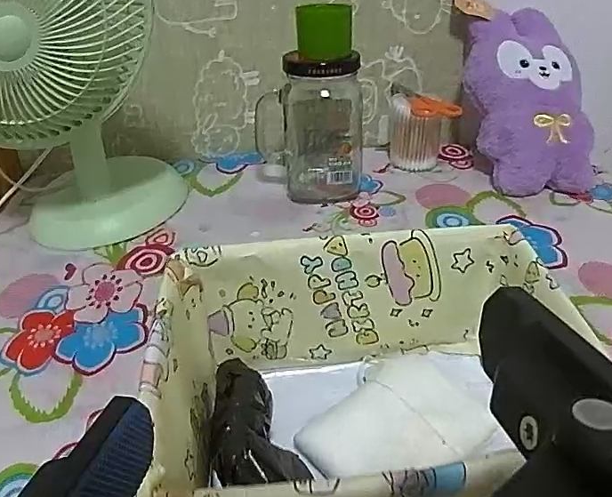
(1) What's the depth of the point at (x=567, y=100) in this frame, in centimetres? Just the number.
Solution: 51.3
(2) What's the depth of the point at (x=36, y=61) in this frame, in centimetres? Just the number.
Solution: 35.2
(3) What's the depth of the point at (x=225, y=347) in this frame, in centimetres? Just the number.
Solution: 31.4
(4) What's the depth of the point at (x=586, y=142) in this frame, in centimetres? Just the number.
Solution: 51.9
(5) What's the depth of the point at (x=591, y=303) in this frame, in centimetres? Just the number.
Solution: 38.0
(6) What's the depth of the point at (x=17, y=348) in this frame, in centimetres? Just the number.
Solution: 36.8
